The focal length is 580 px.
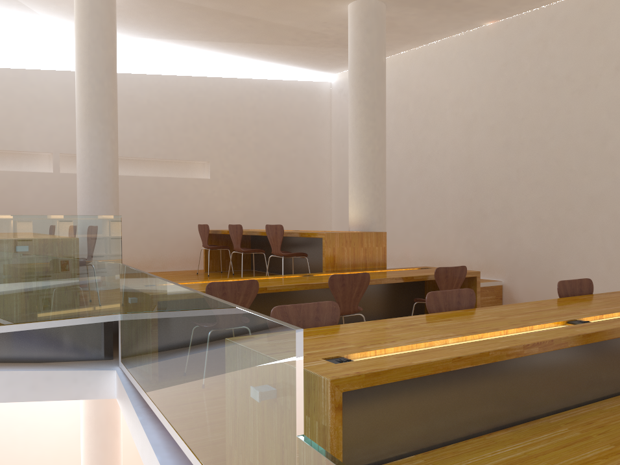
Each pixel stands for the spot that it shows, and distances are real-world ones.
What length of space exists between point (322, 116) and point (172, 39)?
2.92 metres

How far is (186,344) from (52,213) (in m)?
5.65

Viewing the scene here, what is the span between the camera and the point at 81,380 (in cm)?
433

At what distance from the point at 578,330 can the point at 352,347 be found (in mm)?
1073

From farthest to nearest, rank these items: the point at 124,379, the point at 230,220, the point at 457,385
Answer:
the point at 230,220
the point at 124,379
the point at 457,385

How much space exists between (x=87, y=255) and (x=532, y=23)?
5.33 metres

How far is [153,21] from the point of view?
284 inches

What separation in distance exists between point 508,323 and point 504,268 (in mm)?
4351

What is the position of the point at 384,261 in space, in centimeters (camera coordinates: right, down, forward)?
(77, 30, 593)

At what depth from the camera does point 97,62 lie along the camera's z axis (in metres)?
6.09

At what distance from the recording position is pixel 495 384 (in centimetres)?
218

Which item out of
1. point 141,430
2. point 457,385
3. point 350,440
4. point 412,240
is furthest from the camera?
point 412,240

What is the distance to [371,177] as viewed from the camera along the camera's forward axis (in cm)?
638

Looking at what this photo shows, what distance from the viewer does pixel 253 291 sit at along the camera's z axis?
13.0 ft

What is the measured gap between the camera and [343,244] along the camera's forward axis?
5653 mm

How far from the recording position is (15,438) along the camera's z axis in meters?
7.44

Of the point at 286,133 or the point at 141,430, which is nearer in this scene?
the point at 141,430

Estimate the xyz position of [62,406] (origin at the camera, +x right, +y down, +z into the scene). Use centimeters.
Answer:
(-332, 234, 772)

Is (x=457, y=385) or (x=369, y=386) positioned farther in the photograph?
(x=457, y=385)

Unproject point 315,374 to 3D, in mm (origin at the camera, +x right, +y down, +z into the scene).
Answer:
(18, 455, 1837)

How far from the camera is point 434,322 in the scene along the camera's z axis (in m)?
2.75

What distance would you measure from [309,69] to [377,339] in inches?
308

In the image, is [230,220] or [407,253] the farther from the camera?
[230,220]
